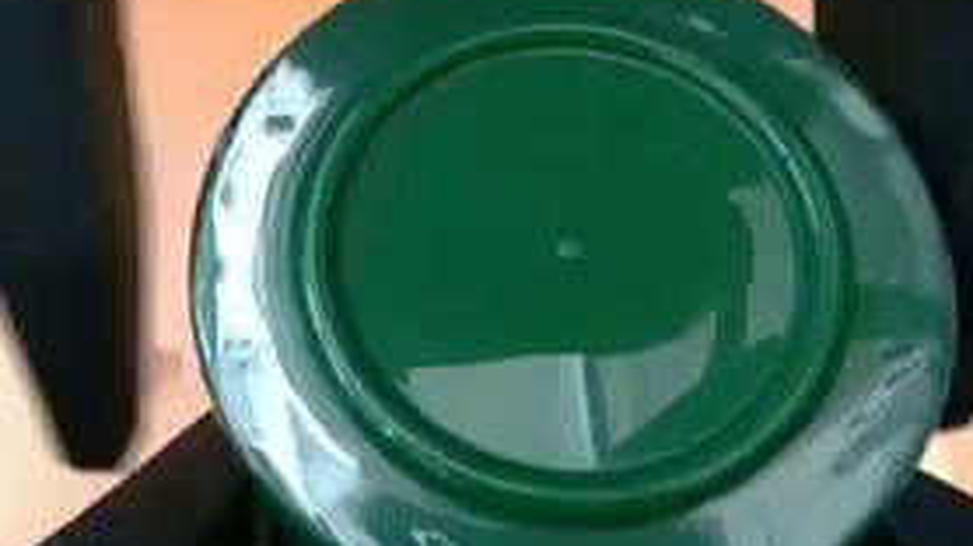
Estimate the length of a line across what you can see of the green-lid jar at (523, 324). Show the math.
Physical size ≈ 4.4 cm
Endpoints: (211, 398), (940, 227)
Apparent size = sqrt((940 - 211)^2 + (398 - 227)^2) = 749 px
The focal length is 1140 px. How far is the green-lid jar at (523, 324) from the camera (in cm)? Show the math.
Depth = focal length * physical size / apparent size = 1140 * 4.4 / 749 = 6.7 cm
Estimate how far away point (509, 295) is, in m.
0.065
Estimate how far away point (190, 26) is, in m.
0.310
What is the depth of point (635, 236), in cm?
6.6
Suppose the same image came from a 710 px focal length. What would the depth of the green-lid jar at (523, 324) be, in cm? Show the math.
Depth = focal length * physical size / apparent size = 710 * 4.4 / 749 = 4.2 cm
